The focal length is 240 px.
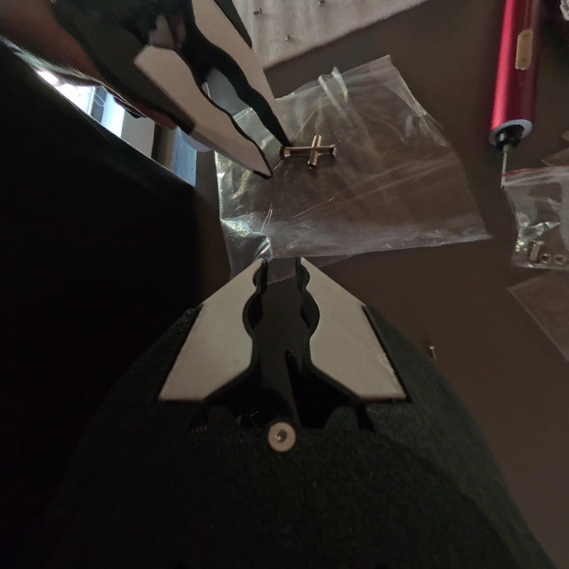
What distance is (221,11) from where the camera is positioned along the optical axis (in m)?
0.152

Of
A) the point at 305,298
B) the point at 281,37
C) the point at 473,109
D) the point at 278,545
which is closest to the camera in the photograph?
the point at 278,545

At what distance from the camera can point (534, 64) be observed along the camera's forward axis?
0.142 meters

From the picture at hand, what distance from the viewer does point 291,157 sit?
201mm

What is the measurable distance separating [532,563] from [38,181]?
8.19 inches

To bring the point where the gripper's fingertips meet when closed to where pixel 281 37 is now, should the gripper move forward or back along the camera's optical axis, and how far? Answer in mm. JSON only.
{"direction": "forward", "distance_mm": 92}

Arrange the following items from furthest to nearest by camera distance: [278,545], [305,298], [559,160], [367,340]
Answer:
[559,160], [305,298], [367,340], [278,545]

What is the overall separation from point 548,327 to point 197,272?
0.225 meters

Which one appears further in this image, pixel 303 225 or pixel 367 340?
pixel 303 225

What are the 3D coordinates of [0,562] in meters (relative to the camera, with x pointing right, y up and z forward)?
(-0.123, -0.120, 0.103)

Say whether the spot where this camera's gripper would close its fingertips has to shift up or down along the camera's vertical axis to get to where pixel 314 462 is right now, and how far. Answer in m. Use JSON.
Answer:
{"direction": "down", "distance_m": 0.051}

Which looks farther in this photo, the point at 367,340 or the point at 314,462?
the point at 367,340

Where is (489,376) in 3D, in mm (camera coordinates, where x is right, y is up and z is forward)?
(107, -48, 124)

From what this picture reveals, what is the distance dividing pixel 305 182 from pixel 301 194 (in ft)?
0.036

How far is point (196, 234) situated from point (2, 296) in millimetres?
127

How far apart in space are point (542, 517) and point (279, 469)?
0.145 m

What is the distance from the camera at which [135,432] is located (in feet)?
0.184

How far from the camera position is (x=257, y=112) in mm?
185

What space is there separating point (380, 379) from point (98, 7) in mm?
211

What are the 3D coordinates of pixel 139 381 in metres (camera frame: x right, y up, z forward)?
(-0.041, -0.027, 0.067)

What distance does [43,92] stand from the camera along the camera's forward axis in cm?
16.9

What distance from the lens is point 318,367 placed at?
71 mm

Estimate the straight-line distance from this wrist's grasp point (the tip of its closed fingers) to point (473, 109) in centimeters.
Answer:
16.7

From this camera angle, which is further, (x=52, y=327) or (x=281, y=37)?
(x=281, y=37)

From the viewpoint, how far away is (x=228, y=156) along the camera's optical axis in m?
0.178

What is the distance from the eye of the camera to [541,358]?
4.70 inches

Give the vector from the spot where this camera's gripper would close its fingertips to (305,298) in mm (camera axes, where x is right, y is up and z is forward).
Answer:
(10, -21, -46)
